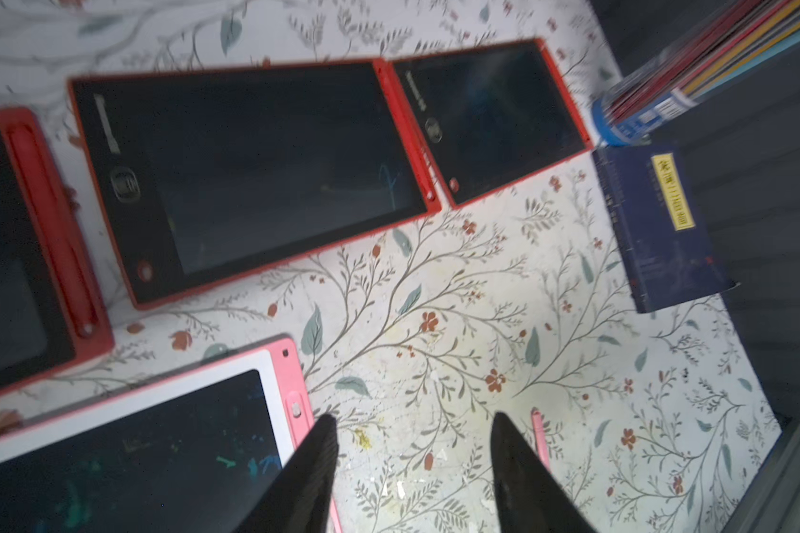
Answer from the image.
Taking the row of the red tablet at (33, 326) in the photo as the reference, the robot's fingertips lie below it.
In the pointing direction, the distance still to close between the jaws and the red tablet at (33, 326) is 3 inches.
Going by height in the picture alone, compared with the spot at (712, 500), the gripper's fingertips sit higher.
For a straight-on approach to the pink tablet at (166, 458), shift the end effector 5 inches to the left and 3 inches down.
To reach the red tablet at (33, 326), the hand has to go left.
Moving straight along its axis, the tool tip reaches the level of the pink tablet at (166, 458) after 2 inches.
